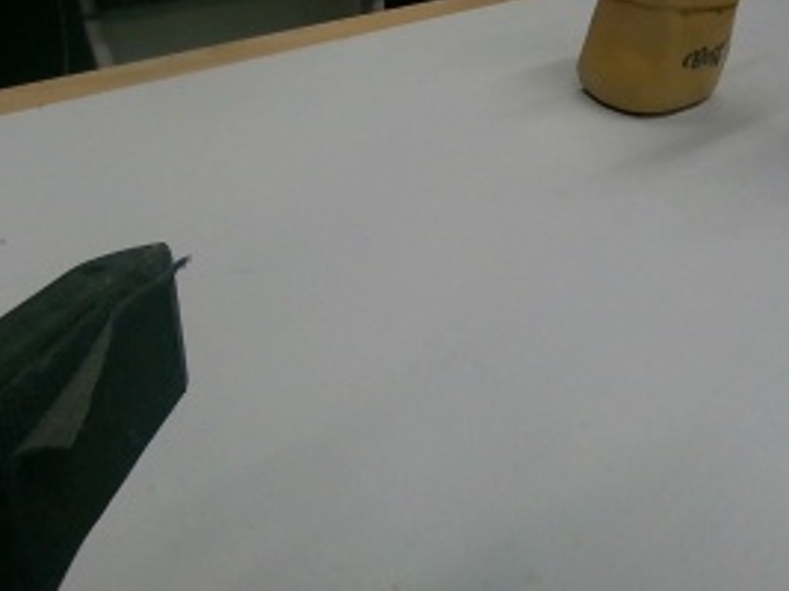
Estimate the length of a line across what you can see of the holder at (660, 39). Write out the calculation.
Physical span ≈ 7.3 cm
Opposite edges: (596, 7), (727, 44)
Span in pixels = sqrt((727 - 596)^2 + (44 - 7)^2) = 136 px
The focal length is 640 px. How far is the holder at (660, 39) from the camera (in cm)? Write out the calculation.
Distance = focal length * physical span / span in pixels = 640 * 7.3 / 136 = 34.4 cm
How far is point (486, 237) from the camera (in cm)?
26.3
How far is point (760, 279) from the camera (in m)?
0.243
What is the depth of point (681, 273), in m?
0.245
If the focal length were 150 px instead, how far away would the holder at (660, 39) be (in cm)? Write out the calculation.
Distance = focal length * physical span / span in pixels = 150 * 7.3 / 136 = 8.1 cm
